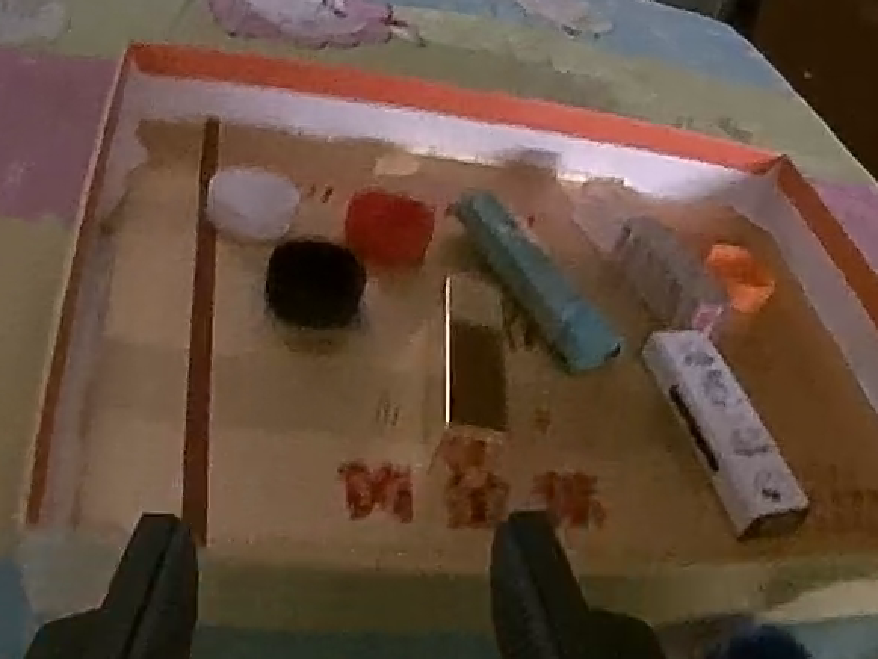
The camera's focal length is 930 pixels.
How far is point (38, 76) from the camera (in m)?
0.372
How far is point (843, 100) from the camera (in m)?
0.951
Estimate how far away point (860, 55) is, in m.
0.925
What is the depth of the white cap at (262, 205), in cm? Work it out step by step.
Physical size ≈ 3.1 cm
Opposite edges: (208, 201), (299, 208)
Size in the image = sqrt((299 - 208)^2 + (208 - 201)^2) = 91 px
Depth = focal length * physical size / size in the image = 930 * 3.1 / 91 = 31.7 cm
